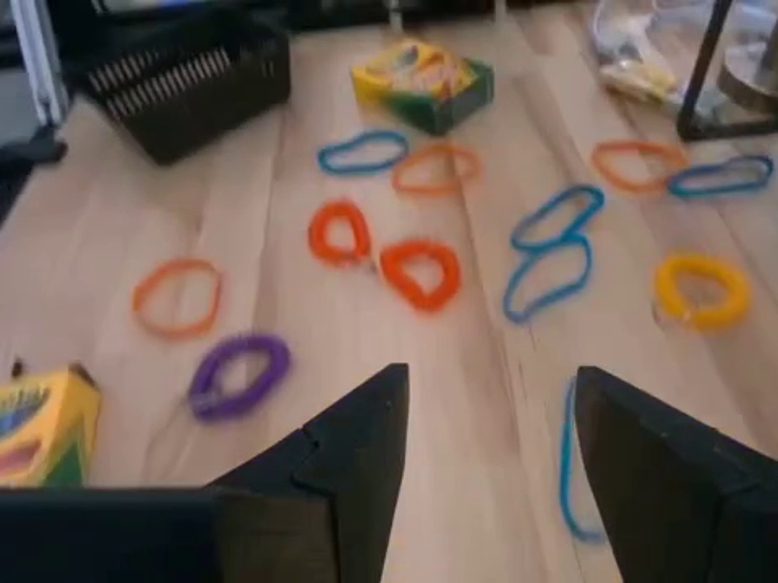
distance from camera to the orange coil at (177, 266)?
Approximately 34.2 cm
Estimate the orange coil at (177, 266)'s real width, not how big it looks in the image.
Approximately 5.6 cm
